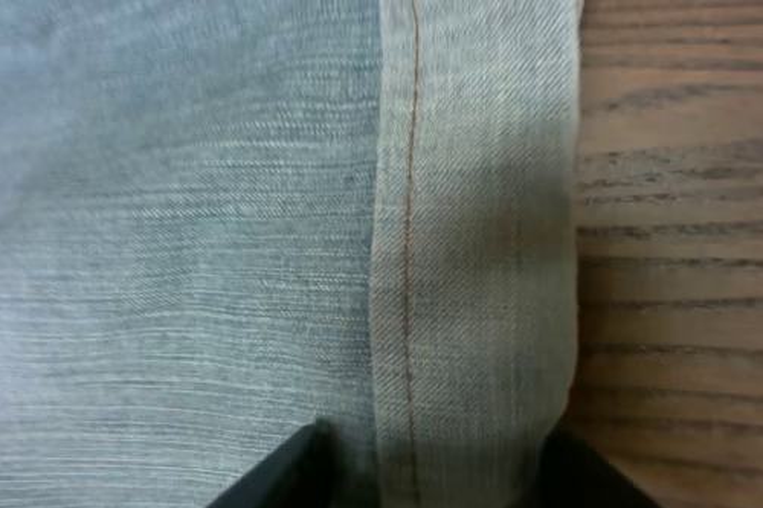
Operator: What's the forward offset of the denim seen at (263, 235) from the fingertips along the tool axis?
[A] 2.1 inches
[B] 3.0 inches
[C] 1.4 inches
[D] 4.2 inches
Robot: [A] 2.1 inches
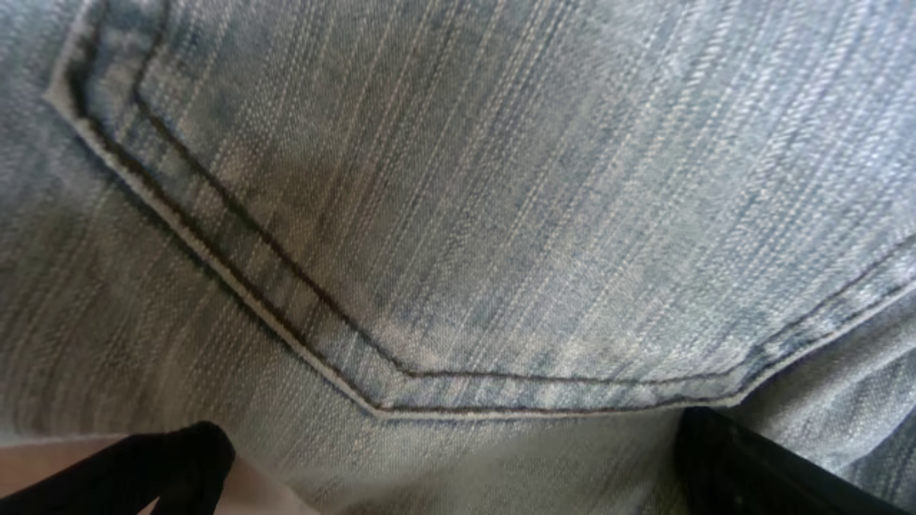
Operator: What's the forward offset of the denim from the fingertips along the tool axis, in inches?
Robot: 0.4 inches
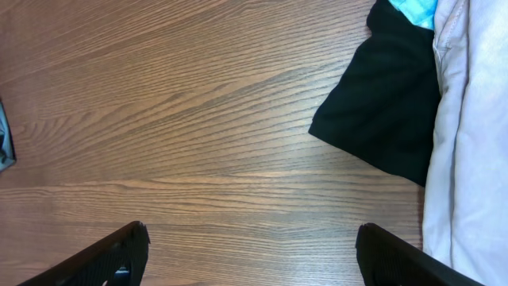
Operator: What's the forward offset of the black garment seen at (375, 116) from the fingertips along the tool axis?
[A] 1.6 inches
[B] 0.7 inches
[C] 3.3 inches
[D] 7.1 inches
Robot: [D] 7.1 inches
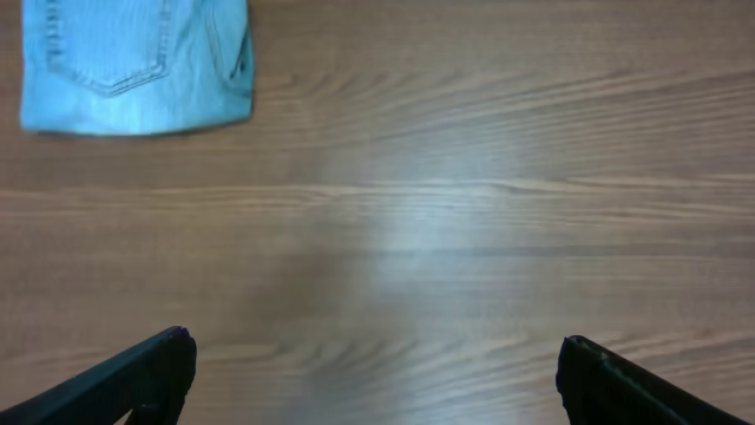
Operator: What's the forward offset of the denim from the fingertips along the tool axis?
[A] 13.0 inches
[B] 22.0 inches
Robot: [A] 13.0 inches
